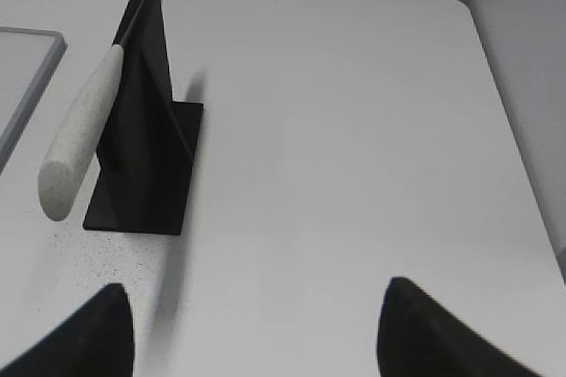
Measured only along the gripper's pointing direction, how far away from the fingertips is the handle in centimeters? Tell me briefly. 15 cm from the fingertips.
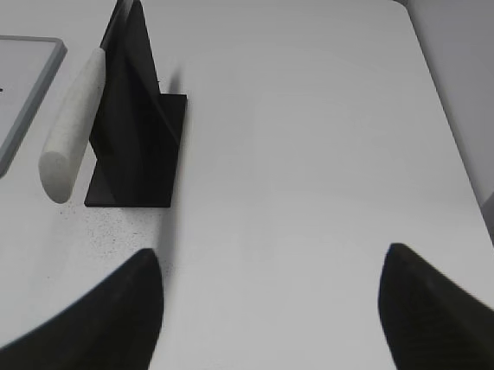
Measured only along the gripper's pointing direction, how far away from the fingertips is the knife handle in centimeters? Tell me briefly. 14 cm from the fingertips.
